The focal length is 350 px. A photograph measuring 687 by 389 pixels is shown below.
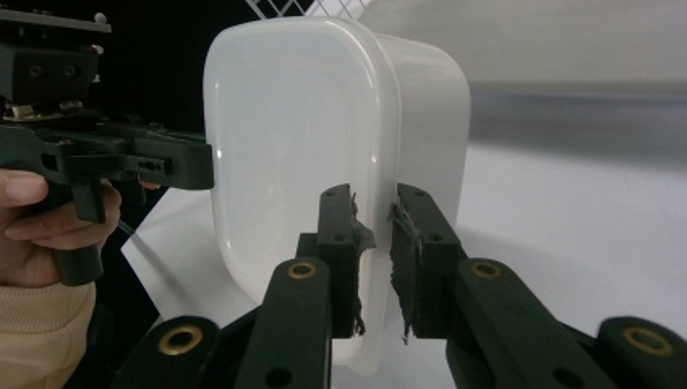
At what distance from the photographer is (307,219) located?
14.9 centimetres

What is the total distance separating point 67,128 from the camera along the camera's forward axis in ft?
0.671

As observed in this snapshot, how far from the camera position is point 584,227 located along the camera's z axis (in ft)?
0.593

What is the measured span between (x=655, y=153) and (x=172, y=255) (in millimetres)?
417

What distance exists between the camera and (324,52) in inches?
4.30

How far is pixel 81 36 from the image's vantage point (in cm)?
20.5

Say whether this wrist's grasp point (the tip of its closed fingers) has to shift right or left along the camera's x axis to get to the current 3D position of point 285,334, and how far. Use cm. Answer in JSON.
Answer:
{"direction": "left", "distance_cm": 1.7}

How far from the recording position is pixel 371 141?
3.86 inches

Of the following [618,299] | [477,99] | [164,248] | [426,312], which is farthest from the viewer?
[164,248]

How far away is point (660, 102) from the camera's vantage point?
19.2 centimetres

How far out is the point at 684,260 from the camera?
0.502ft

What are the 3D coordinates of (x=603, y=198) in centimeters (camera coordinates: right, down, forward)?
(13.6, 0.2, 18.3)

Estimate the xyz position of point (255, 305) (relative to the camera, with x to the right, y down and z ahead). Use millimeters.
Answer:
(-70, 89, 281)

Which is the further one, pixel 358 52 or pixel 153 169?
pixel 153 169

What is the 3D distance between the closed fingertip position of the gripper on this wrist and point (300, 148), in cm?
4.8

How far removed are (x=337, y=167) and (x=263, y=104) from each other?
0.059 m

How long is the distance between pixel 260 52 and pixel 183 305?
10.75 inches

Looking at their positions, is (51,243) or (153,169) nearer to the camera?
(153,169)

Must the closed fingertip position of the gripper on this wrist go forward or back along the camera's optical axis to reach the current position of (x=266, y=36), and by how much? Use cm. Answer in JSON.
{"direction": "forward", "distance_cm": 2.4}

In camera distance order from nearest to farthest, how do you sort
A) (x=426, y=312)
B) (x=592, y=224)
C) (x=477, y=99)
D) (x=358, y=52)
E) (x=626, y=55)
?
(x=426, y=312), (x=358, y=52), (x=592, y=224), (x=626, y=55), (x=477, y=99)

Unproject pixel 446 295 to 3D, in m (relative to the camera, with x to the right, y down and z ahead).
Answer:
(0.022, 0.021, 0.074)

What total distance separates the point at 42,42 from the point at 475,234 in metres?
0.267

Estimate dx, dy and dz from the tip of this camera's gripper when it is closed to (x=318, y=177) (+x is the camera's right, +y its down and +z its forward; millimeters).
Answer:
(-18, -13, 24)

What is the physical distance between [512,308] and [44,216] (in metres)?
0.259

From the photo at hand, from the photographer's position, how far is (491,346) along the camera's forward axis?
54mm

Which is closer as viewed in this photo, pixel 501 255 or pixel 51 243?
pixel 501 255

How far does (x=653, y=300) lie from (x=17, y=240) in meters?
0.346
